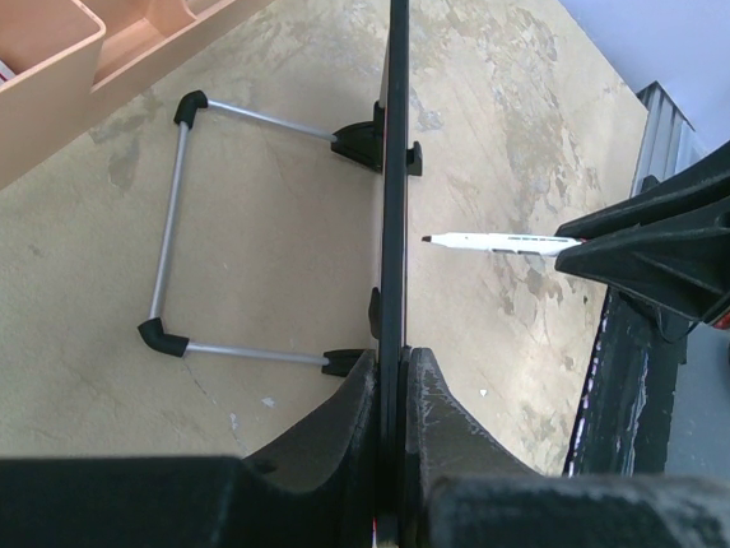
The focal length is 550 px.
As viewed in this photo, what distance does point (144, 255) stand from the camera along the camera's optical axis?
0.309 m

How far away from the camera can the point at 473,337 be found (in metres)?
0.411

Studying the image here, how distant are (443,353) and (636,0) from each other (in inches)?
22.83

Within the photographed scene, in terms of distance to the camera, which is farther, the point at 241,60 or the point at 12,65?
the point at 241,60

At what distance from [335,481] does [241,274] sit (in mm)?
274

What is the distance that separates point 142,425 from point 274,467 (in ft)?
0.768

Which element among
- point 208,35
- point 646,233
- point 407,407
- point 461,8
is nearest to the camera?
point 407,407

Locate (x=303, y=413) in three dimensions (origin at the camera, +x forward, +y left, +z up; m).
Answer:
(0.325, 0.034, -0.081)

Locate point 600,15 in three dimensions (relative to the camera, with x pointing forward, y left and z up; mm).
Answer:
(702, -319, 350)

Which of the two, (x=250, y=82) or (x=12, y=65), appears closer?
(x=12, y=65)

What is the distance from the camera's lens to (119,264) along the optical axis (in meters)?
0.300

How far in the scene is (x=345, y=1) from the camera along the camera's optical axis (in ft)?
1.490

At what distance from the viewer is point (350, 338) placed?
0.356 meters

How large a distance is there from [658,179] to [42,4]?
64.0cm

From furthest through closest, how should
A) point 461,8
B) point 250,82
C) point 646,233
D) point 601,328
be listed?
point 461,8 > point 601,328 > point 250,82 > point 646,233

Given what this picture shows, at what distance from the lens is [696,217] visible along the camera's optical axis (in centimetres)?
22.8

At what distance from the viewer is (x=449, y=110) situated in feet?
1.578

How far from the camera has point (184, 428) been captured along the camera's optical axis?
290 mm

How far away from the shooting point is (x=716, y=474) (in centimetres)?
50.6

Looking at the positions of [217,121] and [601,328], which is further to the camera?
[601,328]

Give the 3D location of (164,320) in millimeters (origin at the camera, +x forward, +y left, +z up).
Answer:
(303, 104, -24)

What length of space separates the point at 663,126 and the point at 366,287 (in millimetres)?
563

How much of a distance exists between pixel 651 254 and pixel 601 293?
28.4cm
